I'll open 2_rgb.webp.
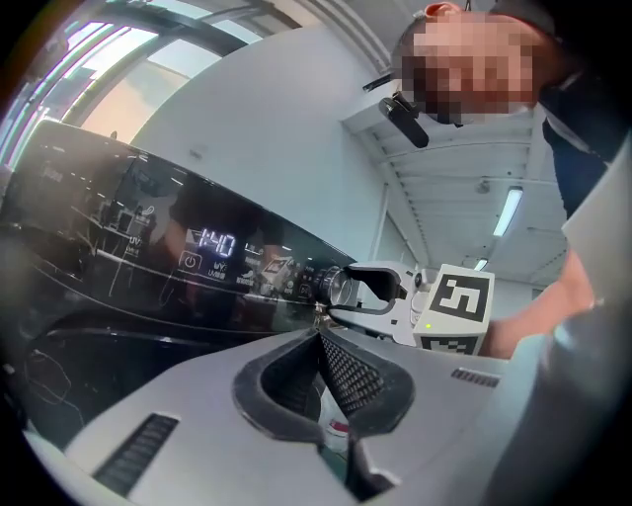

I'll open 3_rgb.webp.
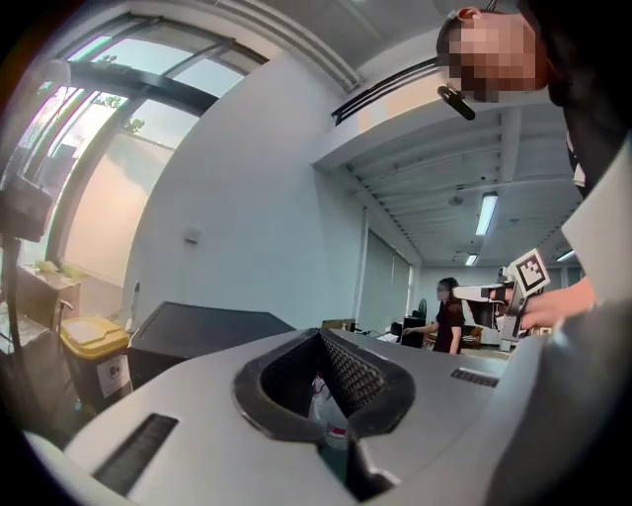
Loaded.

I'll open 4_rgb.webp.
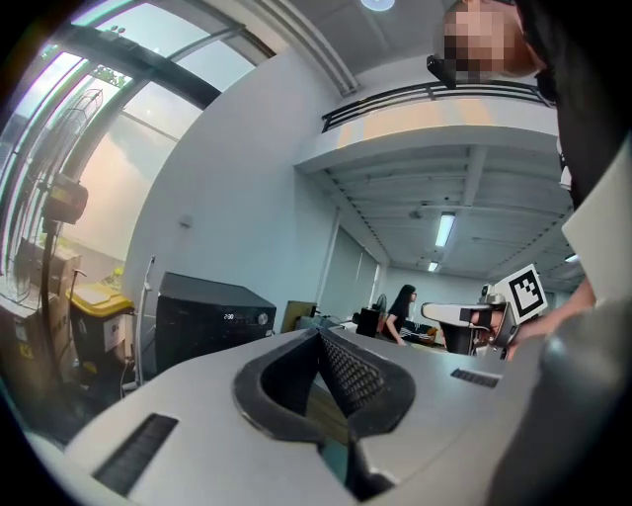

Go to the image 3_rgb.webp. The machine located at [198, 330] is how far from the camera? 40.9cm
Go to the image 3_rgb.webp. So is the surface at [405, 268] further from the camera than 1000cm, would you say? nope
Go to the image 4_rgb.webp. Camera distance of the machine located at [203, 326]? 52.2cm
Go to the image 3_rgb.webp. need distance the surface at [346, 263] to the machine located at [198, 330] 172.5cm
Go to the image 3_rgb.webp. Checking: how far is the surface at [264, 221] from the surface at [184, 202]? 61.2cm
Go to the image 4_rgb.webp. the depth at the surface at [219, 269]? 124.6cm
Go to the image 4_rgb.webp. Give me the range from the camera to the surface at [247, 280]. 147.6cm
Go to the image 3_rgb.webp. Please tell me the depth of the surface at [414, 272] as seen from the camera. 462.2cm
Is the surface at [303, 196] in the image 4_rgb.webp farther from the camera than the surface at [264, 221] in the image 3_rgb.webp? yep
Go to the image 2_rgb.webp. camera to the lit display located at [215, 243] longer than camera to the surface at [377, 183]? nope
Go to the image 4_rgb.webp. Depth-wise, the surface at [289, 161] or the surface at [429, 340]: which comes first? the surface at [289, 161]
